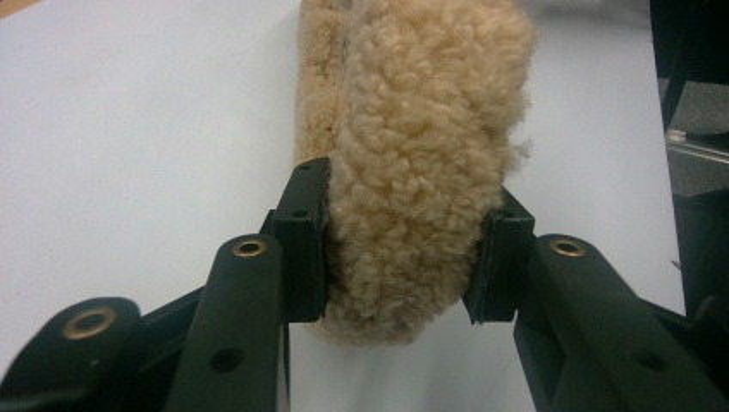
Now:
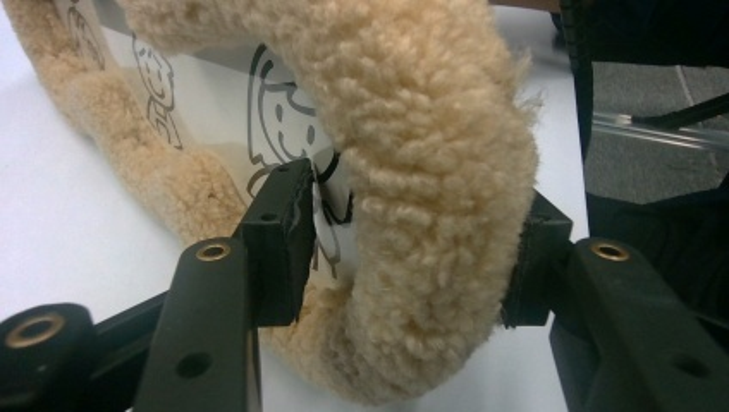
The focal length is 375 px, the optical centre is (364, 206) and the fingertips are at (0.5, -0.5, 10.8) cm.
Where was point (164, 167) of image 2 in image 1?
[315, 93]
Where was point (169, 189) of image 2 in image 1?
[305, 109]
